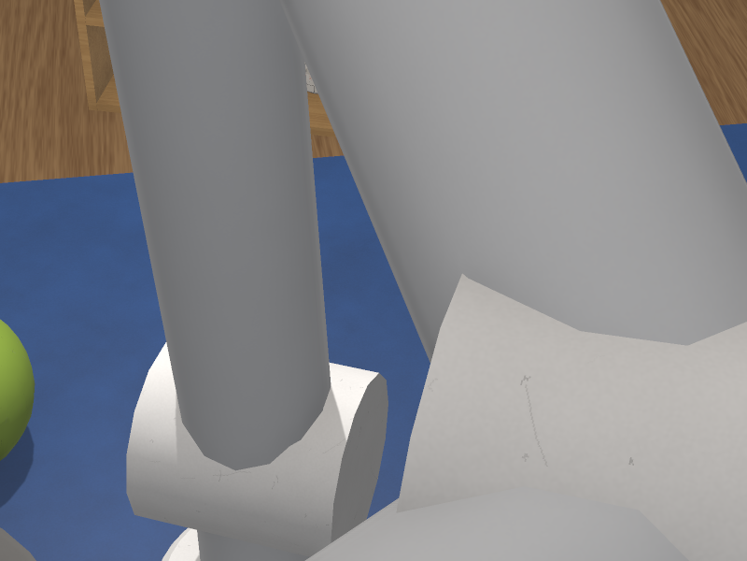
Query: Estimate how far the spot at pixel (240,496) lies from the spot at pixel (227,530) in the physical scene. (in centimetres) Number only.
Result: 2.0
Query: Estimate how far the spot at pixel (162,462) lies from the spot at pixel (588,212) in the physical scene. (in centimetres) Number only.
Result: 34.5
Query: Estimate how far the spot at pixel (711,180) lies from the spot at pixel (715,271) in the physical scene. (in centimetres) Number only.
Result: 1.4
